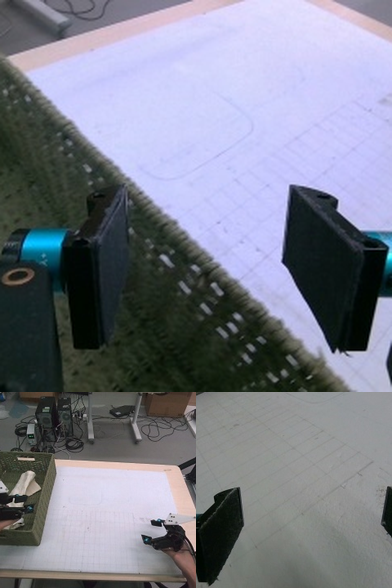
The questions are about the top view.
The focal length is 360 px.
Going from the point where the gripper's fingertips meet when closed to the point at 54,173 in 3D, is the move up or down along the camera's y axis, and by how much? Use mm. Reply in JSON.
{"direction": "up", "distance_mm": 22}

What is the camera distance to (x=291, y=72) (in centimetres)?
46.9

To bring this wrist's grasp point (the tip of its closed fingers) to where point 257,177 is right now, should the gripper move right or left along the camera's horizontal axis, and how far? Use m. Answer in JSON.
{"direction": "right", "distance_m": 0.055}

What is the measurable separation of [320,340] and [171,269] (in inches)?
5.80

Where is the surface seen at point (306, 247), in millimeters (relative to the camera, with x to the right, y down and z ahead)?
(29, 13, 94)

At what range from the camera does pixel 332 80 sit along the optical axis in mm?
471

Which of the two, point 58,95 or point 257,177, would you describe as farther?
point 58,95

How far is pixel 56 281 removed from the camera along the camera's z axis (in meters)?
0.075

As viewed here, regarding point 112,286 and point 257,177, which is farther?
point 257,177

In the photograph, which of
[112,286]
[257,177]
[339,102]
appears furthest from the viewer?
[339,102]

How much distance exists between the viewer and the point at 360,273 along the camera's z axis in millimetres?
72

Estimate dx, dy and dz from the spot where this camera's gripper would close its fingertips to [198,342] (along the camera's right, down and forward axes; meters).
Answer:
(-0.001, 0.070, 0.073)

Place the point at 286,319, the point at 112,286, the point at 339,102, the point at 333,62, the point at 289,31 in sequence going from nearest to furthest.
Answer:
the point at 112,286
the point at 286,319
the point at 339,102
the point at 333,62
the point at 289,31

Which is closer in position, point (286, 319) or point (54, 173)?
point (54, 173)

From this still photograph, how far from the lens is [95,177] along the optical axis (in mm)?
176

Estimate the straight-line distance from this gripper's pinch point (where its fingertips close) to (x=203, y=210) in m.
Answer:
0.194

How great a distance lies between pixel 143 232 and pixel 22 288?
10.4 cm

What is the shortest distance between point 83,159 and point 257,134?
24.2 cm

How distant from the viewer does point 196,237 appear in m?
0.289

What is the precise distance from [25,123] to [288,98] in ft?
1.016

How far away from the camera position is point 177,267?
0.523ft

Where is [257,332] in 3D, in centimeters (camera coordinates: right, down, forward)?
(2.3, 5.3, 13.8)

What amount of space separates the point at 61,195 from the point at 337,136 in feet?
0.988

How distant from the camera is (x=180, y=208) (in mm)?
306

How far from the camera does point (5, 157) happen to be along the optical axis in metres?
0.302

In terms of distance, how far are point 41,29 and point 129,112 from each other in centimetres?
159.2

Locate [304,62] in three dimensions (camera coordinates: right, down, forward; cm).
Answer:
(14.6, -18.0, 48.9)
